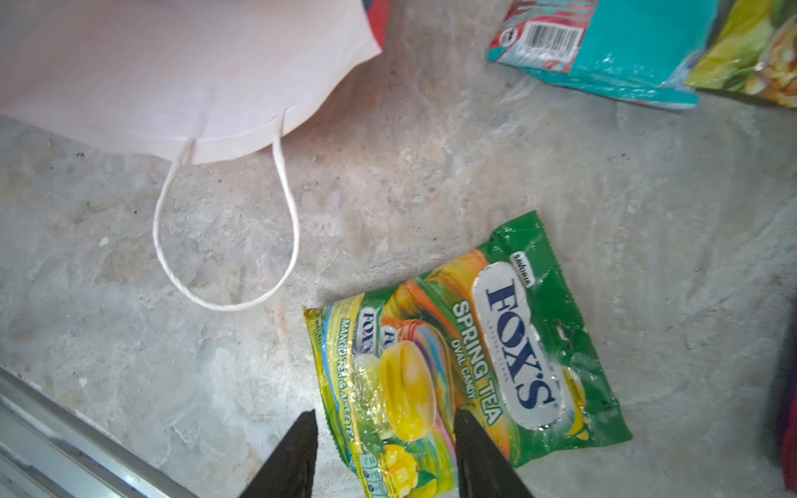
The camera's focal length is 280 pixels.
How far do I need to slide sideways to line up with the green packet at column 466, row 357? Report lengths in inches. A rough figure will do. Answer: That's 2in to the right.
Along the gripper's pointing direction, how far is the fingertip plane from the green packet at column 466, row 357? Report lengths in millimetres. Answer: Still 62mm.
